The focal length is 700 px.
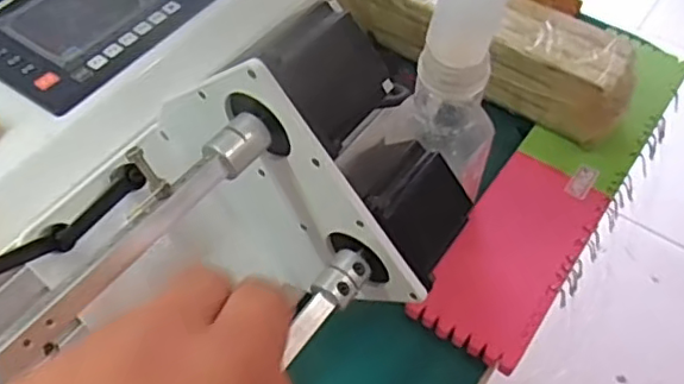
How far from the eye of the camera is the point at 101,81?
391mm

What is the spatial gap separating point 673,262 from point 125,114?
1024 mm

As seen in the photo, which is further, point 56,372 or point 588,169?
point 588,169

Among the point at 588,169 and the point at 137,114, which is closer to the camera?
the point at 137,114

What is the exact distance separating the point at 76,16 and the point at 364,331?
258 mm

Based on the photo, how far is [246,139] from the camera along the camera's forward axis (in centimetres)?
30.2

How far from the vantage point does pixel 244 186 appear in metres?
0.391

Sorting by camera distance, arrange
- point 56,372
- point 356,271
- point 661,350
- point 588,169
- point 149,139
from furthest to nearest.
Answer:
point 661,350, point 588,169, point 149,139, point 356,271, point 56,372

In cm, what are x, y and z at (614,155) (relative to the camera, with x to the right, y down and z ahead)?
(20.1, -2.7, 50.7)

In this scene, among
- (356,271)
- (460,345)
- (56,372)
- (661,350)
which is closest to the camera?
(56,372)

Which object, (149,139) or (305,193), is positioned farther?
(149,139)

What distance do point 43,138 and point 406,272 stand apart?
0.203 metres

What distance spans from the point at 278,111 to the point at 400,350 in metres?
0.202

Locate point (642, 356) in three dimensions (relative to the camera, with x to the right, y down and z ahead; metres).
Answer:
(0.478, 0.260, 1.088)

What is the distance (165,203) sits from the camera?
0.282m

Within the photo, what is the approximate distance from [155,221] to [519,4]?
355 mm

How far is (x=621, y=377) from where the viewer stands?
1081 millimetres

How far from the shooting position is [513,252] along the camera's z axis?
464 mm

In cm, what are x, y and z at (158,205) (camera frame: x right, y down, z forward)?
(-7.3, 0.5, 28.3)

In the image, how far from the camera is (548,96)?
1.674 ft

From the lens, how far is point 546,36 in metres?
0.509

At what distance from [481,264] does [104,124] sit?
0.810 ft

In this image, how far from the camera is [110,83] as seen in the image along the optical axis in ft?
1.281
